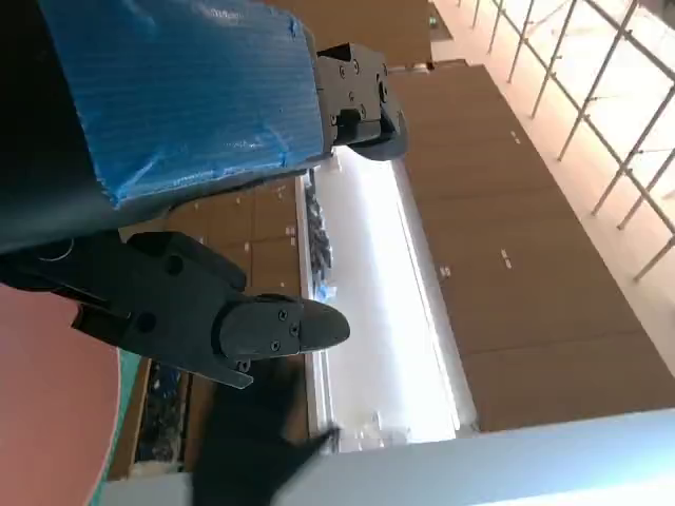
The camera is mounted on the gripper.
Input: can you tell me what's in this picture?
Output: it's a tilted view of a room with brown cabinets, a brightly lit white surface and a barred window, with a black gripper with blue tape in front.
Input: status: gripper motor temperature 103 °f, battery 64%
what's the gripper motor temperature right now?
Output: the gripper motor is at 103 °f.
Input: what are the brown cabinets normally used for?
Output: they're normally used for storing things.
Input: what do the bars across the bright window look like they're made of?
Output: they look like they're made of metal.
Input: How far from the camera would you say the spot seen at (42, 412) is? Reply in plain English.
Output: The distance between the camera and the spot seen at (42, 412) comes out to 0.30 m.
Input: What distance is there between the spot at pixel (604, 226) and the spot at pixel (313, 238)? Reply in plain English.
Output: The actual distance between the spot at pixel (604, 226) and the spot at pixel (313, 238) is close to 1.77 m.
